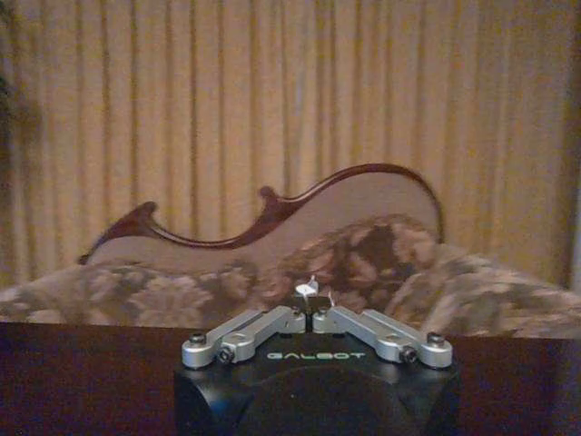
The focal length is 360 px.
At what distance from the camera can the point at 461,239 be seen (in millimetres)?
2187

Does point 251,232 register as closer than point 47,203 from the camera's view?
Yes

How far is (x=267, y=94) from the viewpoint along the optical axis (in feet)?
6.792

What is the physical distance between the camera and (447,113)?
6.828ft

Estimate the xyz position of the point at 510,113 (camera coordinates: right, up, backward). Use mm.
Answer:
(1316, 624, -2066)

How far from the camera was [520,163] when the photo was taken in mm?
2097

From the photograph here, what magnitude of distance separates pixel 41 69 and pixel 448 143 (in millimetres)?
2469

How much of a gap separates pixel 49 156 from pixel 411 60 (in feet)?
7.397

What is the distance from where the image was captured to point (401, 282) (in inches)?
51.93

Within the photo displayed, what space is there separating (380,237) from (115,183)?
166.2cm

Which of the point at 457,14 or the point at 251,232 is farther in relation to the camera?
the point at 457,14

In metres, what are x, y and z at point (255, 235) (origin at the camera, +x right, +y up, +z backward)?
(-0.144, -0.072, -1.654)

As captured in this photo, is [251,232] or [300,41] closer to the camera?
[251,232]

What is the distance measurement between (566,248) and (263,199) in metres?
1.870

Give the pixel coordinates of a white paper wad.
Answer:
(310,290)

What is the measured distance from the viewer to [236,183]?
2161mm

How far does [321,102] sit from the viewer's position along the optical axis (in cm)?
207.8

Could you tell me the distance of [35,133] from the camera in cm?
214.4
